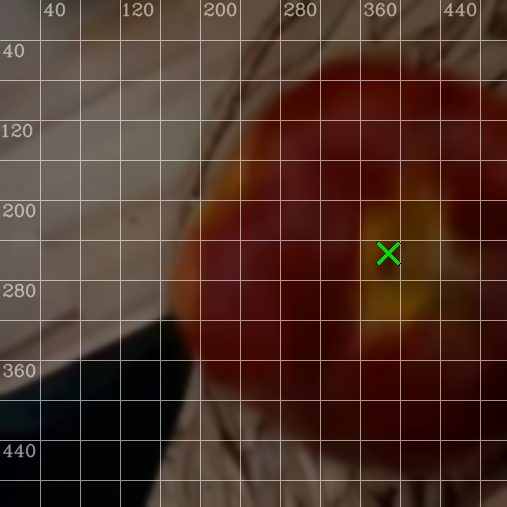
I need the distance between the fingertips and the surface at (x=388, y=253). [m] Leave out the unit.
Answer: 0.048
